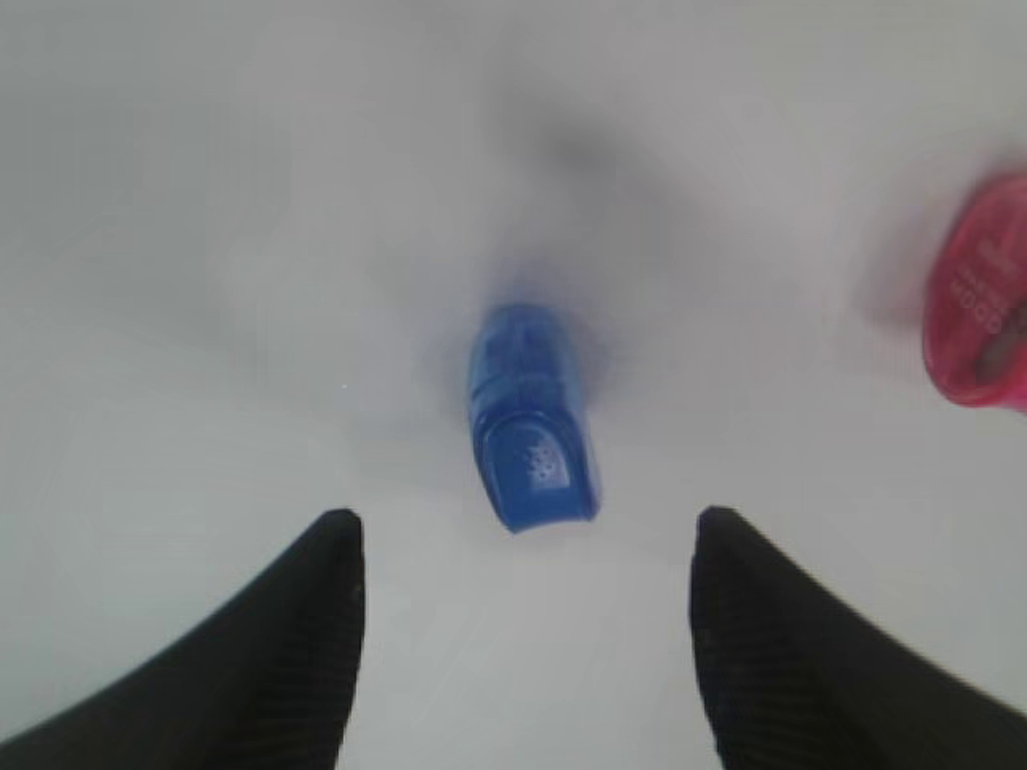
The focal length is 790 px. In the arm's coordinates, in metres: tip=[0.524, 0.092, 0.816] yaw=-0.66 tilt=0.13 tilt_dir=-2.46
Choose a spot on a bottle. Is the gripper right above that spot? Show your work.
Bottle: at (530, 437)
Going straight down, the gripper lands at: (531, 506)
Offset right in the image ≈ 0.000 m
Offset up in the image ≈ 0.015 m
Image right, in the arm's axes = (cos(yaw), sin(yaw)) = (cos(-0.66), sin(-0.66)) = (0.790, -0.613)
Image up, in the arm's axes = (-sin(yaw), cos(yaw)) = (0.613, 0.790)
Move = offset right · image right + offset up · image up = 0.000 · (0.790, -0.613) + 0.015 · (0.613, 0.790) = (0.009, 0.012) m
New position = tip + move = (0.524, 0.092) + (0.009, 0.012) = (0.533, 0.104) m
Distance to move = √(0.009² + 0.012²) = 0.015 m
Lined up (within 0.02 m)? 0.015 < 0.02, so yes
